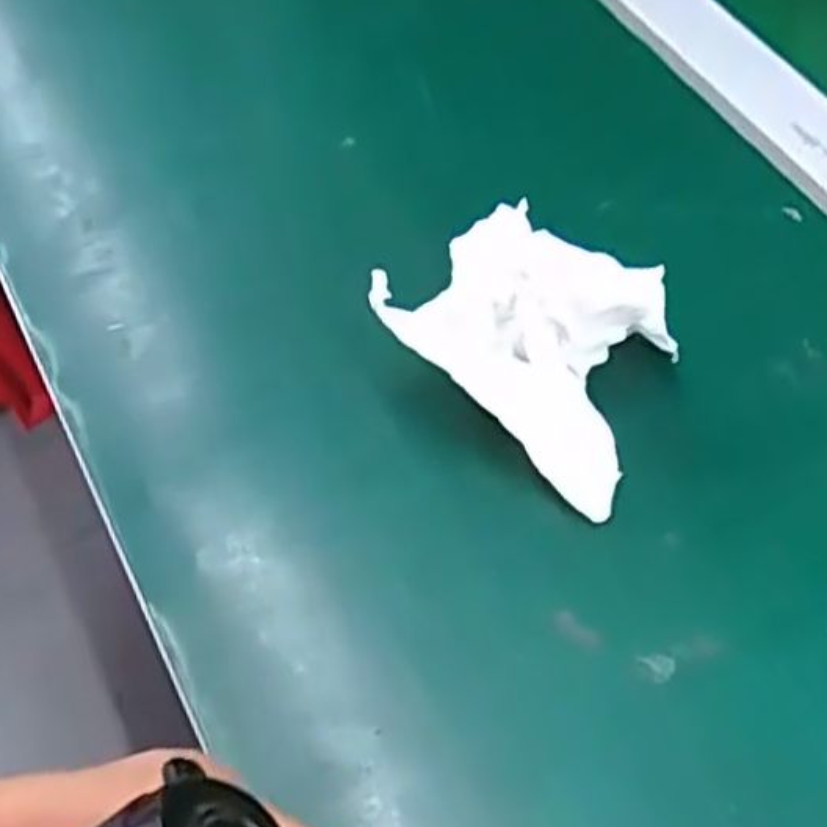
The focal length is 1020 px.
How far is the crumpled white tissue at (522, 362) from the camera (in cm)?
34.5
